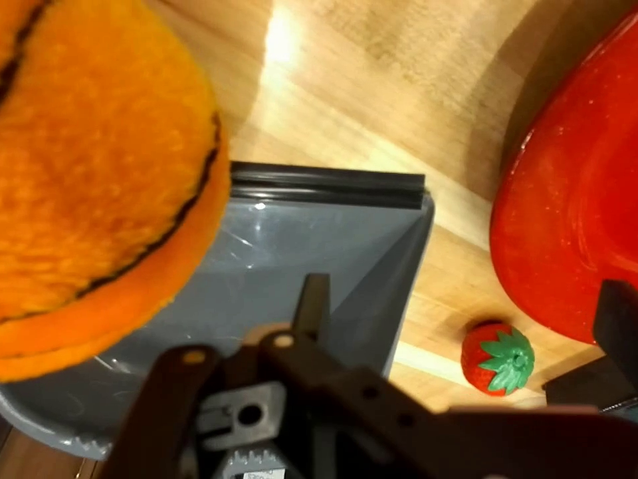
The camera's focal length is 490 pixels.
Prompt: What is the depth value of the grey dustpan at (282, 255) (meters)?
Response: roughly 0.247 m

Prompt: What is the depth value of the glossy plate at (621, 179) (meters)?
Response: roughly 0.206 m

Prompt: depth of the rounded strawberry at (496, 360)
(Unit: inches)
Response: roughly 11.1 in

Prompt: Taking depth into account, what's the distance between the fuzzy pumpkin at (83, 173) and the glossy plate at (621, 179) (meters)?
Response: roughly 0.195 m

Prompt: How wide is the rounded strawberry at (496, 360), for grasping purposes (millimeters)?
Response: roughly 44 mm

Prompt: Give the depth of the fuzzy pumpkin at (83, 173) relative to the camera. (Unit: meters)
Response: roughly 0.109 m

